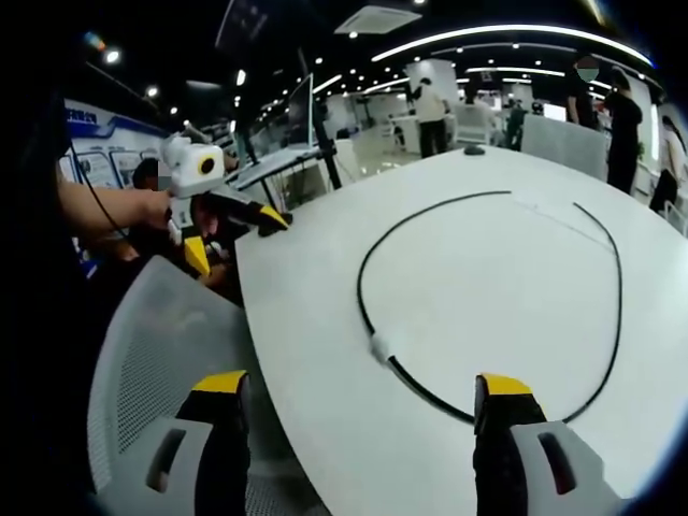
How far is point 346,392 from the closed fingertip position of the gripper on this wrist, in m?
0.099

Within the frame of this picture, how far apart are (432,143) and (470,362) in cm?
382.5

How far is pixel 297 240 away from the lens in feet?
1.574

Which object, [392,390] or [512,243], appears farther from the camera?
[512,243]

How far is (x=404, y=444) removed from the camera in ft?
0.486

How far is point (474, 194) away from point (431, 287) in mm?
339

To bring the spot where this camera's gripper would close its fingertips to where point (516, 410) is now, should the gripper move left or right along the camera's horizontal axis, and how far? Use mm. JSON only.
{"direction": "right", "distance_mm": 59}

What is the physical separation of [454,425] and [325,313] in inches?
8.17

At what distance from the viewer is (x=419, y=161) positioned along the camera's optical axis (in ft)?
2.564

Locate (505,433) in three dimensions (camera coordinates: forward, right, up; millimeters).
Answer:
(49, 52, -58)

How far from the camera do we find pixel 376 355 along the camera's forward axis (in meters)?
0.230

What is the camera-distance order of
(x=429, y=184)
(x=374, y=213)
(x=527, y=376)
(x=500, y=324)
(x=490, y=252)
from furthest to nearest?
(x=429, y=184), (x=374, y=213), (x=490, y=252), (x=500, y=324), (x=527, y=376)

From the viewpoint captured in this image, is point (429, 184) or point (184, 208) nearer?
point (184, 208)

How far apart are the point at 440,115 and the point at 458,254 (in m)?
3.523

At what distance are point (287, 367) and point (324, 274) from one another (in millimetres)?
165

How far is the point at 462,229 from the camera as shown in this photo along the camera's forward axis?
1.224 feet

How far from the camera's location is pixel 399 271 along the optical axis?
1.073 ft

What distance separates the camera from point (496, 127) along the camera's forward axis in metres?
2.175

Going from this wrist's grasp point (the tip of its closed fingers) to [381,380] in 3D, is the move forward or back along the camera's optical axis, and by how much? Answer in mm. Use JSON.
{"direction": "forward", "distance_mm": 80}

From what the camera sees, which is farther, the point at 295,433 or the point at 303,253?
the point at 303,253

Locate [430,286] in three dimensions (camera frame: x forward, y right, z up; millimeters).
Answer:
(289, 101, -25)

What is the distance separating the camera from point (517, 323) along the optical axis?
20.7 cm

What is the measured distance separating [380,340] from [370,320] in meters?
0.045

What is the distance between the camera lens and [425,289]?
288 mm

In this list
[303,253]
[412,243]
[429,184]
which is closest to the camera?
[412,243]

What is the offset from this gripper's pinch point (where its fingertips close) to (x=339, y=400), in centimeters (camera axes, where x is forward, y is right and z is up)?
(7.1, -1.9, -6.9)

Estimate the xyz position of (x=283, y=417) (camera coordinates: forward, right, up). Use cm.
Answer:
(18.8, -7.3, -15.4)
